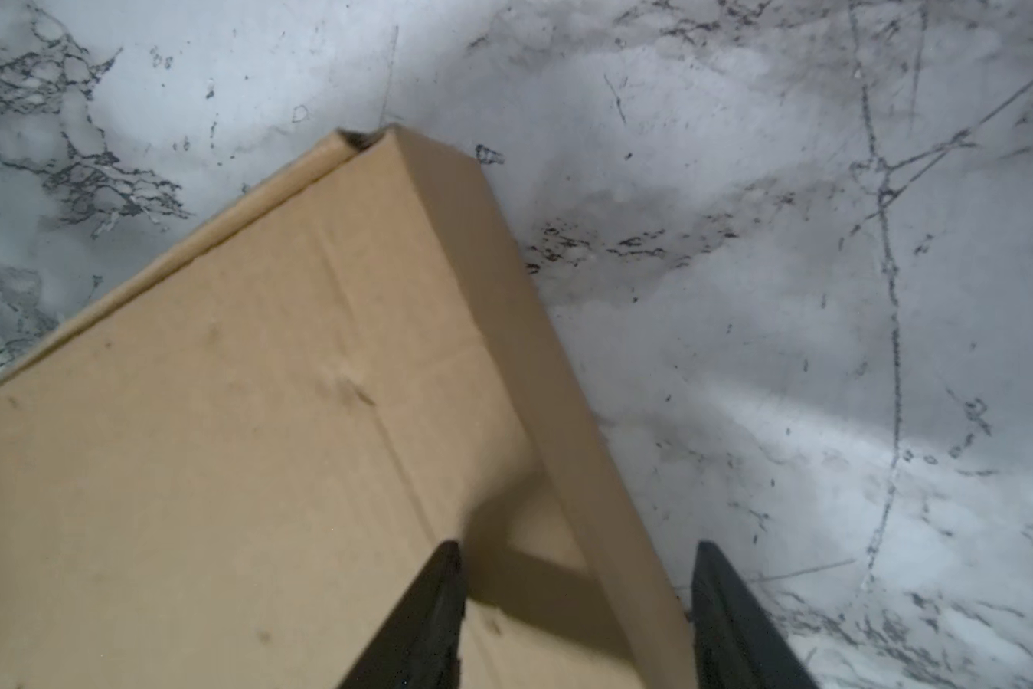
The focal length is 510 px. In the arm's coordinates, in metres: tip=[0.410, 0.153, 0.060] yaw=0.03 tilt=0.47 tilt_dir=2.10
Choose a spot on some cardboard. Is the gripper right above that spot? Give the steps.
Cardboard: pixel (156, 533)
Where the gripper would land: (588, 579)
Gap right in the image ~ -0.100 m
Gap up in the image ~ -0.003 m
Image right, in the arm's axes = (cos(yaw), sin(yaw)) = (cos(0.03), sin(0.03)) = (1.000, 0.030)
Image up, in the arm's axes = (-sin(yaw), cos(yaw)) = (-0.030, 1.000)
Move = gap right * image right + gap up * image up = -0.100 * (1.000, 0.030) + (-0.003) * (-0.030, 1.000) = (-0.100, -0.006) m
New position = tip + move = (0.410, 0.153) + (-0.100, -0.006) = (0.310, 0.147) m
Length of the move = sqrt((-0.100)**2 + (-0.006)**2) = 0.100 m
Lined up (within 0.02 m)? 0.100 >= 0.02, so no
